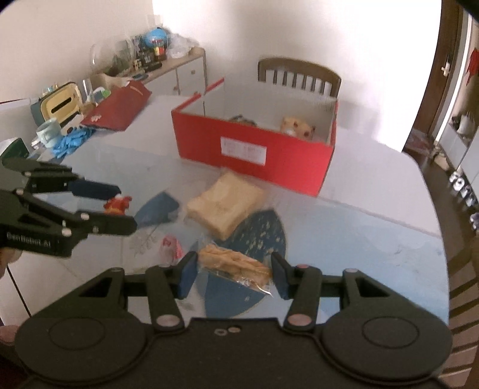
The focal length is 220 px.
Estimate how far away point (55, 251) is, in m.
0.107
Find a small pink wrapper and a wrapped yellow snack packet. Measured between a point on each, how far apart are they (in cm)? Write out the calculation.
Small pink wrapper: at (171, 244), depth ≈ 27.8 cm
Wrapped yellow snack packet: at (236, 263), depth ≈ 13.0 cm
Difference across the image ≈ 8.5 cm
Depth difference = 27.8 - 13.0 = 14.8 cm
Straight-line distance = √(difference across the image² + depth difference²) = √(8.5² + 14.8²) = 17.1 cm
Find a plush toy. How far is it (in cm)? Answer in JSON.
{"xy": [298, 126], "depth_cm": 44.1}
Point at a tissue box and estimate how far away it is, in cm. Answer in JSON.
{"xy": [61, 103], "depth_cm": 56.9}
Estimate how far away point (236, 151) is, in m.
0.365
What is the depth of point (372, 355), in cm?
3.7
